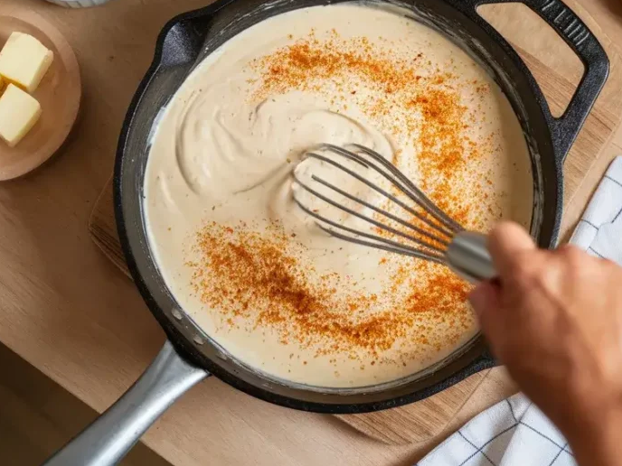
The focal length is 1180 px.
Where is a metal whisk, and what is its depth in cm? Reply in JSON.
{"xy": [391, 226], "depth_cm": 71.4}
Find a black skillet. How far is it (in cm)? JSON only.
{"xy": [146, 277], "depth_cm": 67.9}
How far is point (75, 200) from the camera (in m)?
0.74
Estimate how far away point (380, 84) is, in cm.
73.7
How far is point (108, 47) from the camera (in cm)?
75.7
